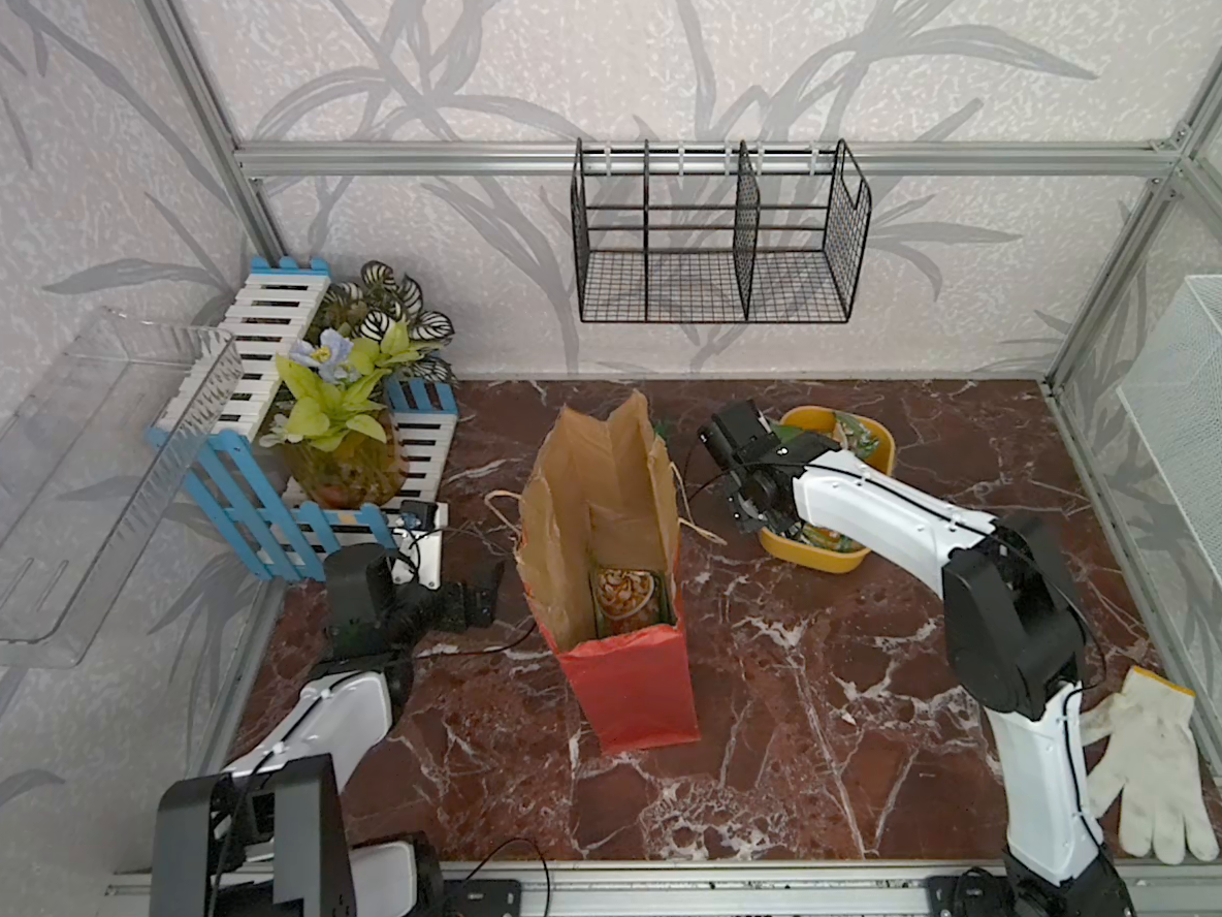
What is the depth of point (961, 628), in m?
0.554
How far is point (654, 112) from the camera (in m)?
0.942
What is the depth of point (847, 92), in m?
0.928
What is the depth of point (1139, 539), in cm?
108.5
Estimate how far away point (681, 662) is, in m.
0.710
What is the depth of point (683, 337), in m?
1.221
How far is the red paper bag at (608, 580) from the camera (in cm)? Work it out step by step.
Edges: (591, 410), (624, 750)
Actual span ≈ 37.5 cm
Apparent span = √((624 - 591)² + (750 - 410)²) = 342 px
Focal length ≈ 760 px
Distance from the camera = focal length × actual span / apparent span = 760 × 37.5 / 342 = 83.3 cm
